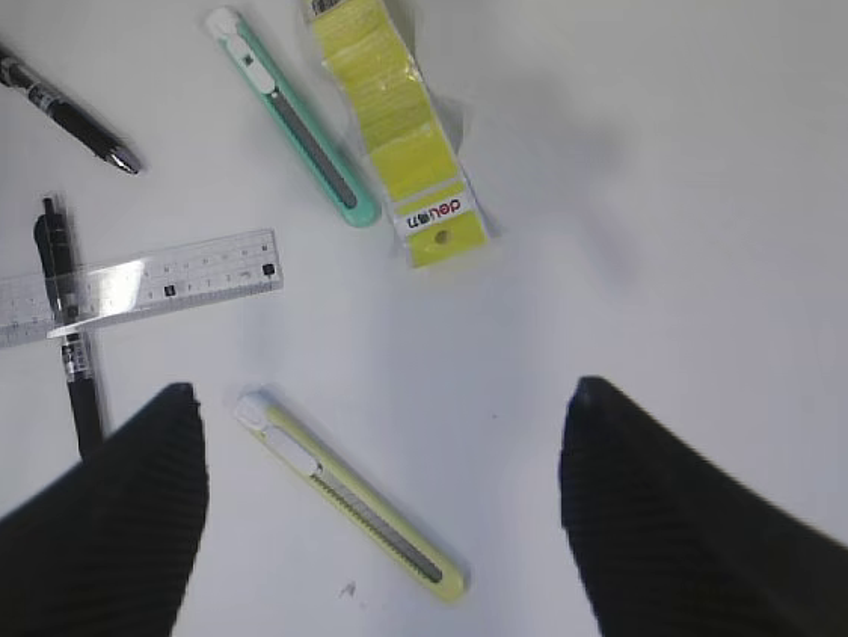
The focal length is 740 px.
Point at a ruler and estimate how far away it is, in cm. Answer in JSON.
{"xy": [228, 267], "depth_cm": 36.0}
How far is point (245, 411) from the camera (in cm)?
34.2
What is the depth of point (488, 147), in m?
0.337
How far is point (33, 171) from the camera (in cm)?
38.9
